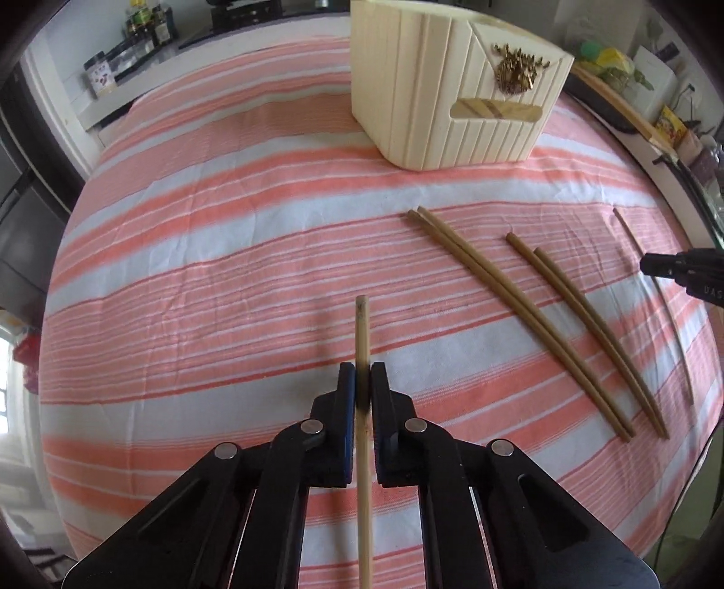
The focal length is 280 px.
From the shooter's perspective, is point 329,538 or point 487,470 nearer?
point 487,470

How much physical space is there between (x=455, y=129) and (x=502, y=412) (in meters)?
0.18

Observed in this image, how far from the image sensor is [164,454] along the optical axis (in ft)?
0.37

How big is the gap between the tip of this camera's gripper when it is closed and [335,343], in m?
0.02

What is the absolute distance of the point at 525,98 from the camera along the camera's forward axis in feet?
0.46

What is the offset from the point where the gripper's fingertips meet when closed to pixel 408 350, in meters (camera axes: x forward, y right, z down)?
(0.011, 0.025, -0.009)

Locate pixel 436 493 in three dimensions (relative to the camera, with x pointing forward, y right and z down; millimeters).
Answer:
(48, 17, 42)

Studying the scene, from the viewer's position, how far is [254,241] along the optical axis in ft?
0.54

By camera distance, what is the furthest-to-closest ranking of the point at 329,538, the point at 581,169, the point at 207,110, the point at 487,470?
the point at 207,110 → the point at 581,169 → the point at 329,538 → the point at 487,470

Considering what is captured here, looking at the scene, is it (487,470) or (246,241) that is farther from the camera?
(246,241)

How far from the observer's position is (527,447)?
0.12 meters

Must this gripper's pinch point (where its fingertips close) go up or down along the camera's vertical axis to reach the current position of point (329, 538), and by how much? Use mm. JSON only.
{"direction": "down", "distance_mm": 84}

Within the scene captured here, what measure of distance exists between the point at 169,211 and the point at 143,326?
0.09 m

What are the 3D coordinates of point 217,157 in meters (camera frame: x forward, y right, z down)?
(0.200, -0.125, -0.125)

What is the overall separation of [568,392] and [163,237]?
29.5 cm

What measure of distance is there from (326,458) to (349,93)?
0.33 meters

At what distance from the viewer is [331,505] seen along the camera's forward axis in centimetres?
10.9

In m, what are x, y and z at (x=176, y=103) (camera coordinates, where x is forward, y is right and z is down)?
(0.268, -0.272, -0.292)

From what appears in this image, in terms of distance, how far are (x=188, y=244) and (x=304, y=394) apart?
5.09 inches

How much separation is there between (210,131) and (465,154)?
0.25 m

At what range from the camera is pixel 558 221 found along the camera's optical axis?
18.3 centimetres

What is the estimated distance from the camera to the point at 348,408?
8.4 centimetres

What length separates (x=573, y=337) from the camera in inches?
5.68

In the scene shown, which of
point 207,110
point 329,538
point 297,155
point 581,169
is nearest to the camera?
point 329,538

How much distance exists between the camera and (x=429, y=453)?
6.2 centimetres

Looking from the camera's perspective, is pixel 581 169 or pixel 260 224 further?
pixel 581 169

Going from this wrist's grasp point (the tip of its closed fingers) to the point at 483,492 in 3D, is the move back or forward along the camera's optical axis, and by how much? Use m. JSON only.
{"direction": "back", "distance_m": 0.075}
